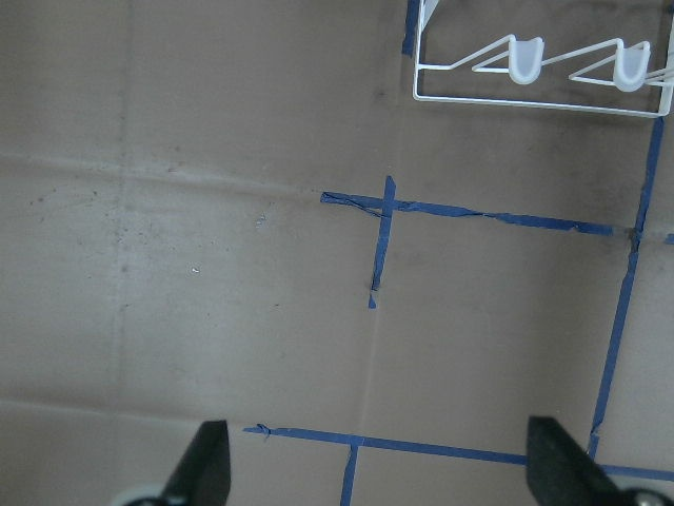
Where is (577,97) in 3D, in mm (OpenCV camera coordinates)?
(218, -142, 447)

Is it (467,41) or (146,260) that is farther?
(146,260)

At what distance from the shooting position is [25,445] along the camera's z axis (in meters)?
0.506

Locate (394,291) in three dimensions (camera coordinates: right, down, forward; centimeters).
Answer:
(5.4, 3.7, 47.6)

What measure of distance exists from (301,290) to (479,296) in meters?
0.173

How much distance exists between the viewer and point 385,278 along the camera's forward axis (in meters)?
0.475

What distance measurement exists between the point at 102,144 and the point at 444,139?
1.050ft

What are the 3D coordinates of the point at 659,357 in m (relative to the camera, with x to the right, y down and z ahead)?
(0.317, 0.104, 0.483)

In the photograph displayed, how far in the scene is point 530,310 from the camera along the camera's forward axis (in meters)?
0.478

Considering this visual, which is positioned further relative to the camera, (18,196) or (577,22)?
(18,196)

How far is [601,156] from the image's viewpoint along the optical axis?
0.455 meters

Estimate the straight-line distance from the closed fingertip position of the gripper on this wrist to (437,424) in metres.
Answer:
0.366

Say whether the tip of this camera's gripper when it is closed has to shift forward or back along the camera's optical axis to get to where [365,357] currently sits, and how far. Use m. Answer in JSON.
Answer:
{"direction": "forward", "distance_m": 0.327}

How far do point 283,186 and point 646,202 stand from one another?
0.342 m

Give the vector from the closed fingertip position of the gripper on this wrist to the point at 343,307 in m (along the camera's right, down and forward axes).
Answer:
(-0.007, -0.005, 0.319)

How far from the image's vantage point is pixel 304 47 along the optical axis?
0.444 metres

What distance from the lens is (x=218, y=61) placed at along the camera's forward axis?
1.466 feet

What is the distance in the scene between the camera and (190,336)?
48.6cm

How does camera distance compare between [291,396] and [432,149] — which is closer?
[432,149]

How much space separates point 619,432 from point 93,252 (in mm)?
555

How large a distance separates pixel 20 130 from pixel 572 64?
20.22 inches

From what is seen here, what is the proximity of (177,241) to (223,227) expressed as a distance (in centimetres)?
4.7

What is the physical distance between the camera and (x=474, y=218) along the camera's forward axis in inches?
18.31

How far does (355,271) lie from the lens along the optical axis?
0.474 m

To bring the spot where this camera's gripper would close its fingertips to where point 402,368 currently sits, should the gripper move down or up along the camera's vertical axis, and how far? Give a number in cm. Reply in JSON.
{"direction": "down", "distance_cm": 5.7}
